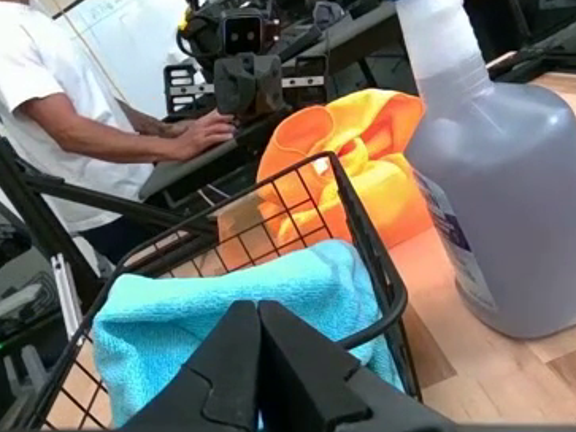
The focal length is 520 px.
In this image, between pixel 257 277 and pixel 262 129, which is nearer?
pixel 257 277

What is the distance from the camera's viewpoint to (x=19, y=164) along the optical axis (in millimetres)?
734

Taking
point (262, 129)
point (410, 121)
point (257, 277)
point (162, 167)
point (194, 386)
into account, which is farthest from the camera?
point (162, 167)

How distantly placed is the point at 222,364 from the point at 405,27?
28.7cm

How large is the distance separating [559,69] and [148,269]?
64.5 centimetres

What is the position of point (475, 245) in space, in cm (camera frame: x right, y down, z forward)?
(10.8, 1.8, 32.4)

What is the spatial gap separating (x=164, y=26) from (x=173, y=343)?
132.30 inches

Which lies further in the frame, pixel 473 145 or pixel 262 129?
pixel 262 129

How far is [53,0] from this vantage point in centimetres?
318.4

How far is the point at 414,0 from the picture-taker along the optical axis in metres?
0.300

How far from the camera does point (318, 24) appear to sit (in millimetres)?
1260

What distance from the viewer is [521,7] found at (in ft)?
7.545

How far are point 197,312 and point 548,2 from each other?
245.9cm

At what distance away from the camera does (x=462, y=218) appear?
1.046ft

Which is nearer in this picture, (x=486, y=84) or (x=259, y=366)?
(x=259, y=366)

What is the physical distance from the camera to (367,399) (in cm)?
6.7

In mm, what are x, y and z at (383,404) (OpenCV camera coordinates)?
(11, 23, 65)

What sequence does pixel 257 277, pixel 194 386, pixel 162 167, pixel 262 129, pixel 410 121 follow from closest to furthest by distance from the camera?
pixel 194 386
pixel 257 277
pixel 410 121
pixel 262 129
pixel 162 167

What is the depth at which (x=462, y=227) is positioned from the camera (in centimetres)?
32.3

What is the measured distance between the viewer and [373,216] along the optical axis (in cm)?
51.8

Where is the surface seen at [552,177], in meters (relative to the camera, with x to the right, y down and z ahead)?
(0.141, -0.021, 0.303)

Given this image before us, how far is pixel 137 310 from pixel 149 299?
0.40 inches

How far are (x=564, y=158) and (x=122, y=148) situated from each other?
2.992ft
